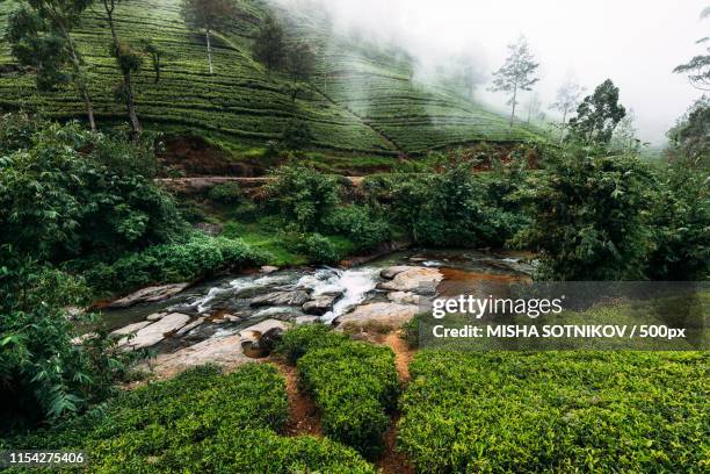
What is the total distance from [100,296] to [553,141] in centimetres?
1874

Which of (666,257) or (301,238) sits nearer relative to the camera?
(666,257)

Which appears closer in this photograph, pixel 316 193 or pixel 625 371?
pixel 625 371

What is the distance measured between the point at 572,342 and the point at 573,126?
739cm

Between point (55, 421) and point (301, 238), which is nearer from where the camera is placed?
point (55, 421)

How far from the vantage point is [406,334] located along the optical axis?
9297mm

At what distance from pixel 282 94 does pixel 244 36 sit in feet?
103

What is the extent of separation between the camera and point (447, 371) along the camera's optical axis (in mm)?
6676

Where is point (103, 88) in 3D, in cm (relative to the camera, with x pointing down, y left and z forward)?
(-1628, 2764, 3719)

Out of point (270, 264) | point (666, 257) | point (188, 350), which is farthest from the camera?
point (270, 264)

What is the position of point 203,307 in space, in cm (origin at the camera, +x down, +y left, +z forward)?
(286, 618, 1379)

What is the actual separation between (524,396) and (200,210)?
73.8ft

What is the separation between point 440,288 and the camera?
14.7 metres

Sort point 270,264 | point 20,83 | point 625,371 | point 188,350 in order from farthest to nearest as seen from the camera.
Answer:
point 20,83
point 270,264
point 188,350
point 625,371

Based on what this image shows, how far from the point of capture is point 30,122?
16438 millimetres

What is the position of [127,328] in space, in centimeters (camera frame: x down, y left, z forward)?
(314, 785, 1164)

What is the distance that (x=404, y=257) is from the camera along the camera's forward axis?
2236 cm

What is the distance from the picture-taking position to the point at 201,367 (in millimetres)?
7852

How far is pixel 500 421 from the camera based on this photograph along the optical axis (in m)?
5.02

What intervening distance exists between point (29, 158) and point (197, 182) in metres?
19.6

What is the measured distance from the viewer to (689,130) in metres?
44.2

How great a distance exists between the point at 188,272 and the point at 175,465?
43.2ft

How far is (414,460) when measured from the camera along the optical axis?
479cm
